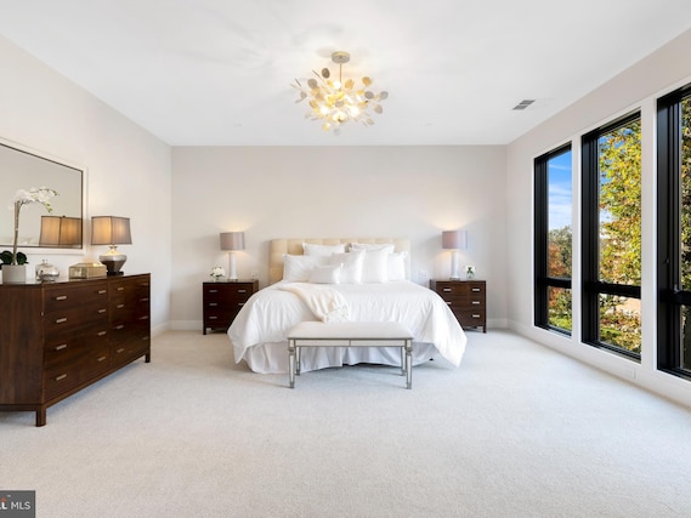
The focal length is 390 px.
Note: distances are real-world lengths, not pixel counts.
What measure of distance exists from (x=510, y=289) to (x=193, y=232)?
4990mm

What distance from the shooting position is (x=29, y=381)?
259 cm

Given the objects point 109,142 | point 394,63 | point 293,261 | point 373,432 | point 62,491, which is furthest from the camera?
point 293,261

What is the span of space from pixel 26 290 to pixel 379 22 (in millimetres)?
3093

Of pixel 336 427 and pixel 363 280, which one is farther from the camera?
pixel 363 280

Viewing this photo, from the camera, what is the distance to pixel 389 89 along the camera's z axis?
4.01m

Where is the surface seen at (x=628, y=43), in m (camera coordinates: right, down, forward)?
(2.25, -1.72, 3.14)

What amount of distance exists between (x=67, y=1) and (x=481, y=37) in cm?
295

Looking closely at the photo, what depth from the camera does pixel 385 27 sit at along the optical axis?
2901mm

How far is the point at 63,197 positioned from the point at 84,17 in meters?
1.61

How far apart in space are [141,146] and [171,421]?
3875mm

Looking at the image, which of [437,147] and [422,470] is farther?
[437,147]

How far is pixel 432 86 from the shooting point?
3956mm

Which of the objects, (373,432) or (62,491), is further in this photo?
(373,432)

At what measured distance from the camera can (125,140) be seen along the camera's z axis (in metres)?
4.71

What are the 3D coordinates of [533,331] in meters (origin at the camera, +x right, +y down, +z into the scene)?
(2.54, 0.98, 5.29)

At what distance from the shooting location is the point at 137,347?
393cm

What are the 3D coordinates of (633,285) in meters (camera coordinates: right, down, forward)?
(2.69, 0.25, 3.69)

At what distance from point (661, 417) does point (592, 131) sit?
287 cm

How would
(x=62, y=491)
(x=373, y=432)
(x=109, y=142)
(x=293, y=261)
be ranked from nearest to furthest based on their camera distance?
(x=62, y=491)
(x=373, y=432)
(x=109, y=142)
(x=293, y=261)

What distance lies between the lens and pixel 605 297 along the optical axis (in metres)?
4.13

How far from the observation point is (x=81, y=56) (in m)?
3.26

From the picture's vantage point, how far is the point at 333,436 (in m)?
2.47
